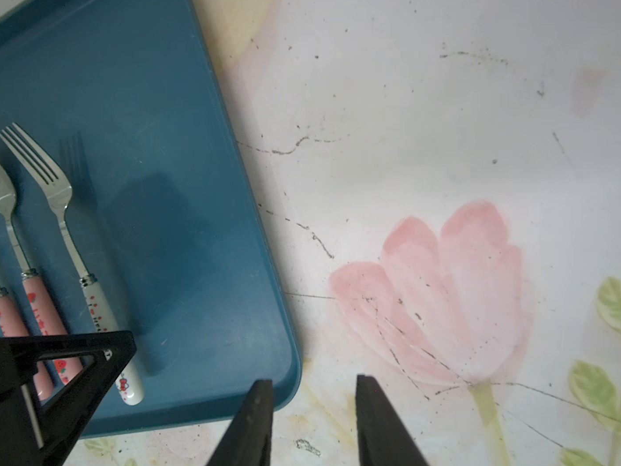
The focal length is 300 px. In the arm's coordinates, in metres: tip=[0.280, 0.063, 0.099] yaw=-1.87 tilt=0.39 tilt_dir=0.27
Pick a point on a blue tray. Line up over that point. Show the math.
Blue tray: at (90, 66)
Spot straight below the gripper: (343, 296)
Error right in the picture ~ -0.162 m
Error up in the picture ~ 0.130 m
Picture right, in the arm's axes = (cos(yaw), sin(yaw)) = (cos(-1.87), sin(-1.87)) = (-0.295, -0.956)
Picture up, in the arm's axes = (-sin(yaw), cos(yaw)) = (0.956, -0.295)
Move = error right * picture right + error up * picture up = -0.162 * (-0.295, -0.956) + 0.130 * (0.956, -0.295) = (0.172, 0.117) m
Goal = tip + move = (0.280, 0.063) + (0.172, 0.117) = (0.452, 0.180) m
Length of the move = sqrt(0.172**2 + 0.117**2) = 0.208 m
Lined up already (within 0.02 m)? 0.208 >= 0.02, so no
